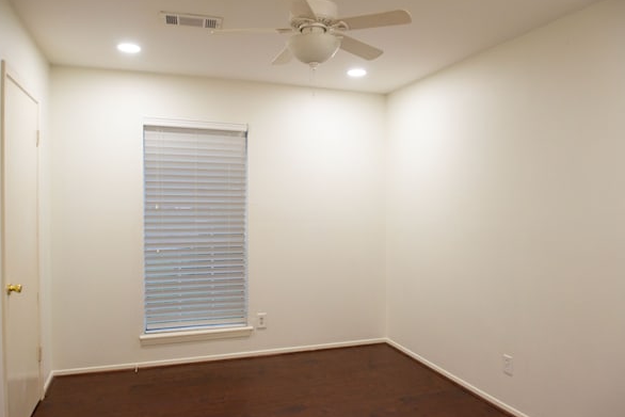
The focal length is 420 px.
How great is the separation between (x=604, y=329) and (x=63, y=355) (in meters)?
4.00

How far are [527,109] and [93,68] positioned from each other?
137 inches

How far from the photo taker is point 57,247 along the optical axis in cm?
353

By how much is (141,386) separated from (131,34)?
2.70 metres

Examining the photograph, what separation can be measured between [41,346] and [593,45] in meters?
4.21

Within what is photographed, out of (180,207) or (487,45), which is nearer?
(487,45)

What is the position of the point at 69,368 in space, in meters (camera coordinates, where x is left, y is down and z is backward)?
(2.08, 1.37, -3.58)

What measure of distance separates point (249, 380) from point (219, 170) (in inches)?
75.0

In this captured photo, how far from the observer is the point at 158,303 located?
384cm

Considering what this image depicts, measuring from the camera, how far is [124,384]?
11.2 ft

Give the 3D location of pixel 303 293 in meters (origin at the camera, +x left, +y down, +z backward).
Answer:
(0.09, 0.86, -4.22)

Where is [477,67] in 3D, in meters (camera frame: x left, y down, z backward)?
(-1.29, -1.10, -3.28)

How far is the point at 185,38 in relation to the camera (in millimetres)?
2965

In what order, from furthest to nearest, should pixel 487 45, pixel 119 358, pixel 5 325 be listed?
pixel 119 358 > pixel 487 45 > pixel 5 325

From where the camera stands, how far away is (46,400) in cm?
311

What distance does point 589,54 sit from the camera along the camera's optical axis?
246 centimetres

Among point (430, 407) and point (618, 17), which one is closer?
point (618, 17)

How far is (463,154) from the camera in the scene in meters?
3.45

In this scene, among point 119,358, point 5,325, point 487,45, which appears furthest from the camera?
point 119,358

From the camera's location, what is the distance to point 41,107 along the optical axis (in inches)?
124

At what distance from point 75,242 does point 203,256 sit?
1080 mm

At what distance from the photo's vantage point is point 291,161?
13.7 feet

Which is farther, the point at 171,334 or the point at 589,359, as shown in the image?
the point at 171,334
